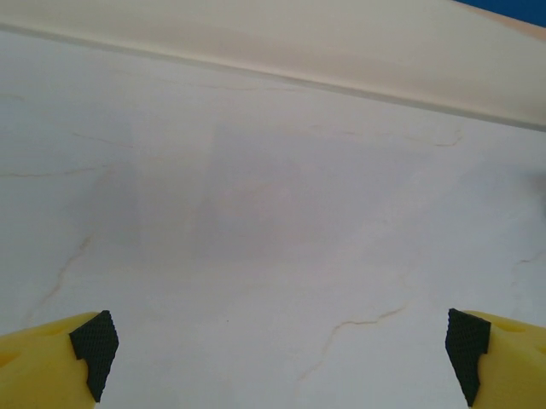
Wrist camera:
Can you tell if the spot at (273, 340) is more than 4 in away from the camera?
yep
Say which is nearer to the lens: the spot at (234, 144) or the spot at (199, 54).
the spot at (234, 144)
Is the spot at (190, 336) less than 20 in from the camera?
yep
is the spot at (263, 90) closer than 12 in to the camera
nope
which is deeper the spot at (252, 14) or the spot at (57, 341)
the spot at (252, 14)
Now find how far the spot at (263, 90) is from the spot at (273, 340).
11 in
